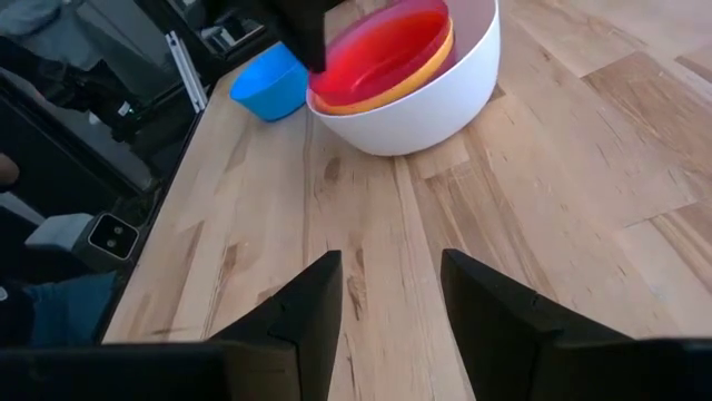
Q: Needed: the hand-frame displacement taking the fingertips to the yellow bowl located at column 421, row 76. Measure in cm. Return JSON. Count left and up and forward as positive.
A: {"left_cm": -3.0, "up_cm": 5.0, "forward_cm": 15.5}
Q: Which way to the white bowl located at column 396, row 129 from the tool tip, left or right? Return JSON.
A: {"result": "right"}
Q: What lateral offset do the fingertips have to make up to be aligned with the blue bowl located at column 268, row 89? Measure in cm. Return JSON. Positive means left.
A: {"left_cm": 11.2}
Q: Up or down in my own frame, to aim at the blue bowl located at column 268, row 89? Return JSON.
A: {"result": "up"}
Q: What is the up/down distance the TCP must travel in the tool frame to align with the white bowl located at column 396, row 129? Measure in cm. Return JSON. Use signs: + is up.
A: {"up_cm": 1.4}
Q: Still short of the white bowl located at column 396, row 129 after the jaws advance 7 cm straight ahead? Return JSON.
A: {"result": true}
